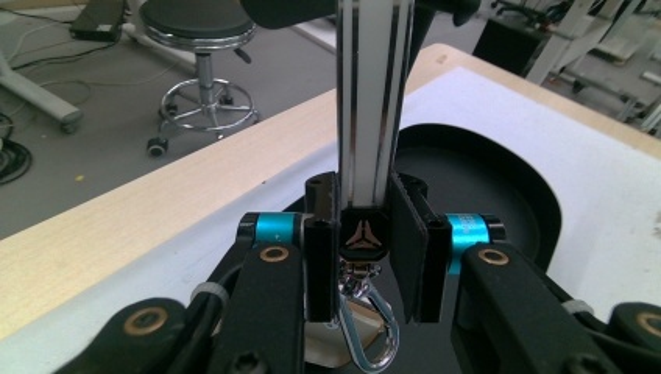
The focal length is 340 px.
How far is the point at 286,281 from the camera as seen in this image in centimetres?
6.0

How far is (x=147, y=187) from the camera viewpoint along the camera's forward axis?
0.901ft

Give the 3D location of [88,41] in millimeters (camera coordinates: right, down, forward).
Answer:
(-1163, -699, 1615)

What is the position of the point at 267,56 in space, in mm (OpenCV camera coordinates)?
(-324, -681, 1776)

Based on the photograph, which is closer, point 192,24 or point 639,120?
point 192,24

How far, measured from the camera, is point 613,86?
211.7cm

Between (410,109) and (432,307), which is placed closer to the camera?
(432,307)

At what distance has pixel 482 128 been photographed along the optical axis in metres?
0.399

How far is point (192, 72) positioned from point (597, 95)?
2.450m

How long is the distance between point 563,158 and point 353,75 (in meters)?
0.406

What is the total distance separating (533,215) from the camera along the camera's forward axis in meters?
0.299

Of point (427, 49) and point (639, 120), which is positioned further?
point (639, 120)

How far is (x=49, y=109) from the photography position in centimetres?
114.4

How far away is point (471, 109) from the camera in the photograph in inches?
16.82

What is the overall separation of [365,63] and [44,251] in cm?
25.6

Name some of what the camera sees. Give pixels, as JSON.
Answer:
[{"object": "silver carabiner", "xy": [367, 331]}]

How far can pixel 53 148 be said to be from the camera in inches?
43.66

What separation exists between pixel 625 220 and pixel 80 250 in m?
0.466
